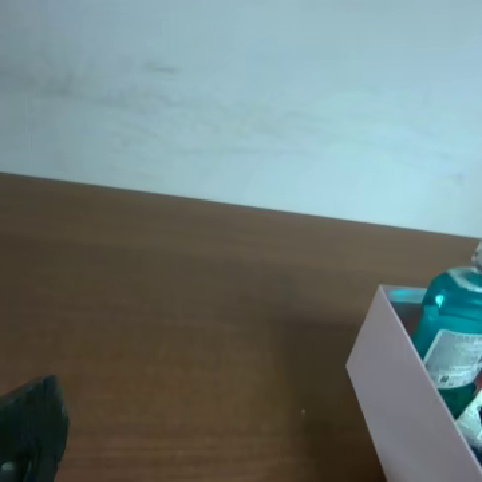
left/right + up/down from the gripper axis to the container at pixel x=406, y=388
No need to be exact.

9 centimeters right and 15 centimeters down

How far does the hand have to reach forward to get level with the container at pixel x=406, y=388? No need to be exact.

approx. 15 centimeters

